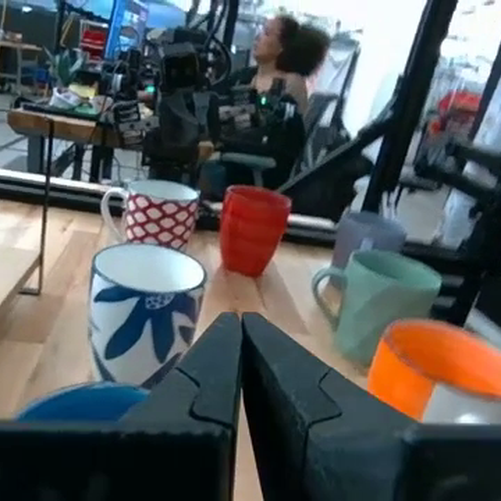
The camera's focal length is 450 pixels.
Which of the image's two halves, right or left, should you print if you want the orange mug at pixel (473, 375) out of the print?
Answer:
left
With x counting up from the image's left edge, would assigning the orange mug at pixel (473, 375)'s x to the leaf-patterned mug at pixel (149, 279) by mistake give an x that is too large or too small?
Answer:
too large
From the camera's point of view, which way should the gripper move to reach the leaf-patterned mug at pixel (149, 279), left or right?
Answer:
left
